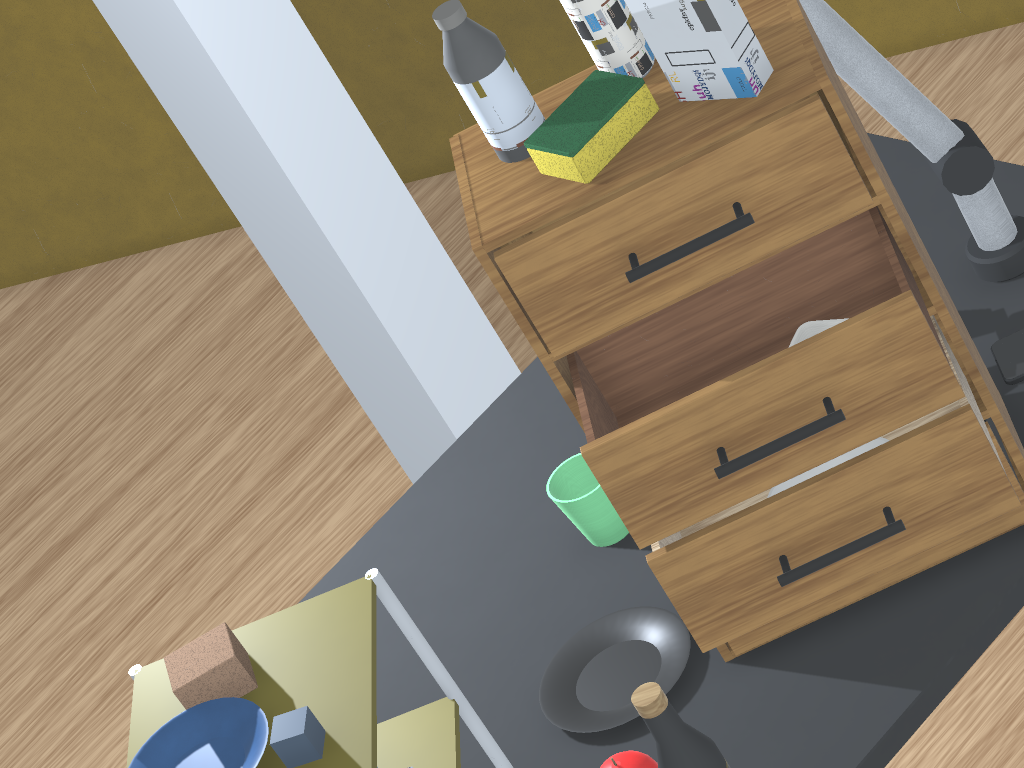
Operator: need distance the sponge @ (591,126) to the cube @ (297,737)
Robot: 0.62 m.
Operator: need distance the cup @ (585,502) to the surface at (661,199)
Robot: 0.60 m.
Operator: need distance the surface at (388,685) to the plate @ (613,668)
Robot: 0.29 m.
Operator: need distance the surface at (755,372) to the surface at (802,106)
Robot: 0.25 m.
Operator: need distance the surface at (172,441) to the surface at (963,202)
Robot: 2.67 m.
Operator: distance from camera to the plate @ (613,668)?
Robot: 3.44 m.
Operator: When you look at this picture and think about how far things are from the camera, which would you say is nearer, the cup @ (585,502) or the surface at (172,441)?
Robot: The cup @ (585,502).
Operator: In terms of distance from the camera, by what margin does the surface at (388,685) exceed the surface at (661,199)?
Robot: 0.57 m.
